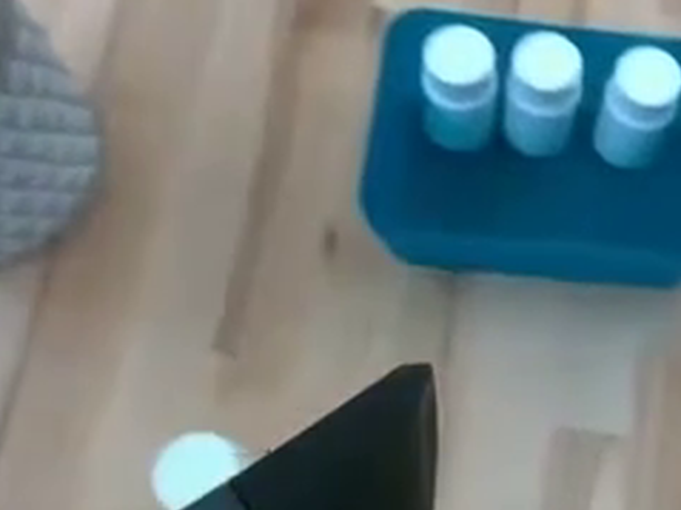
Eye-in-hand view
How far from the camera would you say point (192, 400) is (centimeters)? A rough figure will do. Point (192, 400) sits about 50 cm away.
Compare the depth of point (192, 89) and point (594, 505). Which is farther? Point (192, 89) is farther.
the depth at point (346, 303) (centimeters)? A rough figure will do. I'd estimate 51 cm.
Estimate the camera's range to point (346, 320). I need it in centimeters. A rough figure will do. 50 cm.
